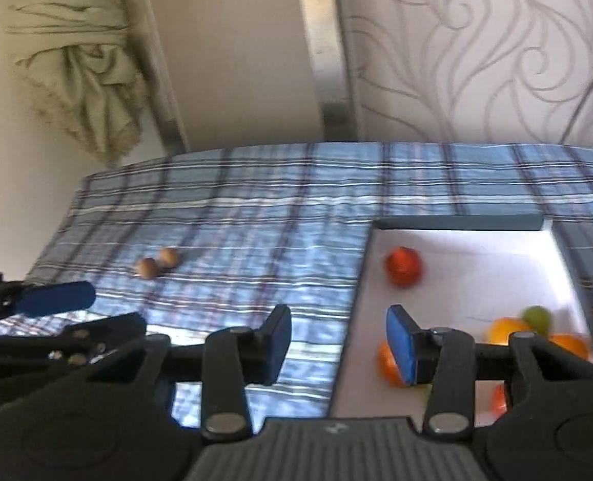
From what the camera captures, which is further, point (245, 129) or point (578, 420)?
point (245, 129)

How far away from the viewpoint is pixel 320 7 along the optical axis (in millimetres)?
493

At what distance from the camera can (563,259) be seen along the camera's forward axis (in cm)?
25.6

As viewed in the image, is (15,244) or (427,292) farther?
(15,244)

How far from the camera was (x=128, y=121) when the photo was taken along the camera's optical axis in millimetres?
637

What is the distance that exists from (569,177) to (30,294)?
0.560 m

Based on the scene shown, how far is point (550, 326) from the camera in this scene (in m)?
0.224

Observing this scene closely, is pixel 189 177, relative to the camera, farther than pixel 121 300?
Yes

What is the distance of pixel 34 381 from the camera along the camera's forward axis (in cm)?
12.1

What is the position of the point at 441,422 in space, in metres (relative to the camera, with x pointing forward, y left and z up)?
(0.056, -0.024, -0.031)

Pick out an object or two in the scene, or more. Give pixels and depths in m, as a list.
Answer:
- green fruit [537,316]: 0.227 m
- white tray [481,260]: 0.316 m
- knotted curtain [76,40]: 0.506 m
- red apple [404,266]: 0.305 m

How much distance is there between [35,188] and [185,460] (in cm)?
73.4

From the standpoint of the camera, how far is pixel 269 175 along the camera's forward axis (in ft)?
1.724

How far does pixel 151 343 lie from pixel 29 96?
2.127ft

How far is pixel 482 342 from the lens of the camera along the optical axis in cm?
25.2

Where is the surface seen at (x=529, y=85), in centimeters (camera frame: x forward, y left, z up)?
(52.0, -39.2, 26.3)

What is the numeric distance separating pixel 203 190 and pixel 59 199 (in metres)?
0.350

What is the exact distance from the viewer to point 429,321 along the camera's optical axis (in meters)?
0.283
